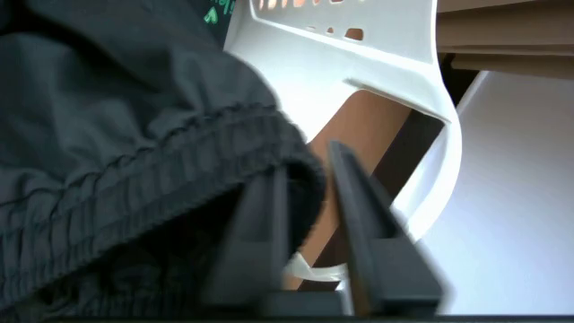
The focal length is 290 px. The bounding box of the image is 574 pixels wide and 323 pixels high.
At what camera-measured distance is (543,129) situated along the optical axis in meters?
0.46

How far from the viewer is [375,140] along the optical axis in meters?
0.65

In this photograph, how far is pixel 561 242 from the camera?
15.61 inches

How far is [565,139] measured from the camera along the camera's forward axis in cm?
43.2

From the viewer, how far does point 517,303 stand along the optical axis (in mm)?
416

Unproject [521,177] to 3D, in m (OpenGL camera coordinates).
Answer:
(0.382, -0.022, -0.461)

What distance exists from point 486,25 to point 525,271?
1.163ft

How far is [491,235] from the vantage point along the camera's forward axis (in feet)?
1.54

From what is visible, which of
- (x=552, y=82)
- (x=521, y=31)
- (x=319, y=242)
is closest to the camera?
(x=521, y=31)

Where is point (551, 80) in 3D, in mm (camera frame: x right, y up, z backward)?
(445, 140, -477)

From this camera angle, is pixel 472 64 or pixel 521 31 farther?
pixel 472 64

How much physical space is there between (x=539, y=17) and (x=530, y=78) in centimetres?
22.4

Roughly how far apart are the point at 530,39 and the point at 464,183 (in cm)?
26.7

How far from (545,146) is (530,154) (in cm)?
2.2

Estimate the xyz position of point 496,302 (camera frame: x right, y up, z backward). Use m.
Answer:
(0.321, -0.211, -0.434)

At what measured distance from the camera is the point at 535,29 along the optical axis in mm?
335

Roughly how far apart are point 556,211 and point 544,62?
9.13 inches

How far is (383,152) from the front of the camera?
2.193 ft

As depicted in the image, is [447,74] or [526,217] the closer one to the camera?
[526,217]

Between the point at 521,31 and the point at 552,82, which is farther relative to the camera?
the point at 552,82

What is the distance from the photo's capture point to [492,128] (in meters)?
0.52

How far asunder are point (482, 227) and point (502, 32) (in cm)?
30.4

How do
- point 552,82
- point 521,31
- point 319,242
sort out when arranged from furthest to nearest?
point 319,242 > point 552,82 > point 521,31
